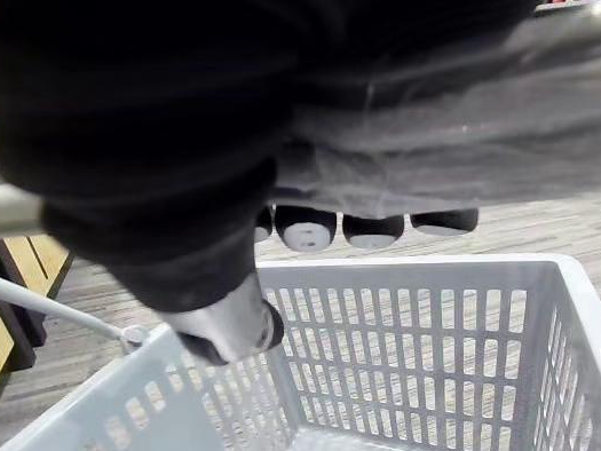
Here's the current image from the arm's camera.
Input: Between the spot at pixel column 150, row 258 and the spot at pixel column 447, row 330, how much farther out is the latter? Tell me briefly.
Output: Approximately 20.7cm.
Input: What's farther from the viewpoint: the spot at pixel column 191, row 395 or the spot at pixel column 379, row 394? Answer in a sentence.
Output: I think the spot at pixel column 379, row 394.
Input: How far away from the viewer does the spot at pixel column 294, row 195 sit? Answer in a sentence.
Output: The spot at pixel column 294, row 195 sits about 8.3cm away.
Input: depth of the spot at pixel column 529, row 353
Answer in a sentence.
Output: The spot at pixel column 529, row 353 sits about 24.1cm away.
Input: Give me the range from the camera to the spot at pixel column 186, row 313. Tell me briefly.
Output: Looks like 7.8cm.
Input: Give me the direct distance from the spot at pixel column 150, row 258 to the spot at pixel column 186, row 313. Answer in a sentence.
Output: They're about 2.1cm apart.
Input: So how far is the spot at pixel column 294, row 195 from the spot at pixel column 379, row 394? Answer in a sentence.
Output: It comes to 30.0cm.
